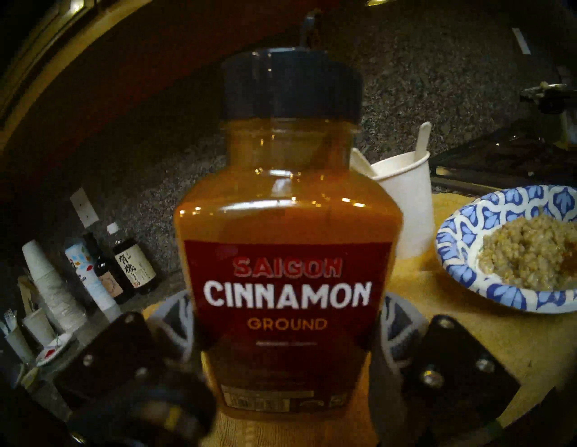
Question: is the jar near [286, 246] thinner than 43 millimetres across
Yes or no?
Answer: No

